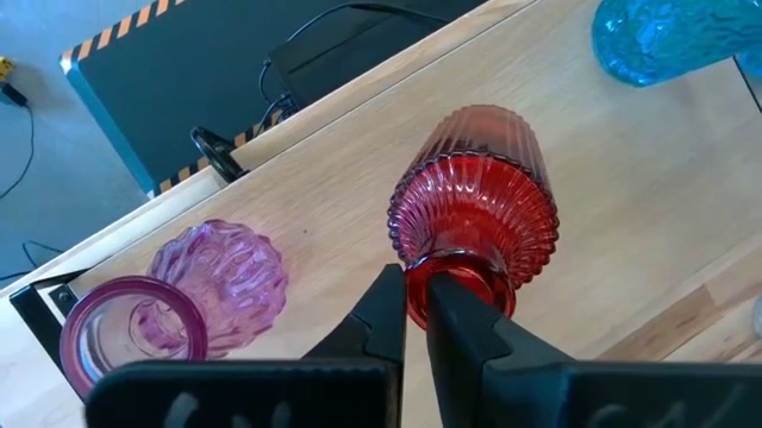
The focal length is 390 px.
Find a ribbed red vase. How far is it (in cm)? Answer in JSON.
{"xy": [472, 212], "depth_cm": 11.3}
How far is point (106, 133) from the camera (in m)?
1.113
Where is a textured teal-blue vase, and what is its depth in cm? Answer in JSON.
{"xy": [660, 37], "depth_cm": 18.9}
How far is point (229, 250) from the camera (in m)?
0.159
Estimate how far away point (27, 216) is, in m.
1.113
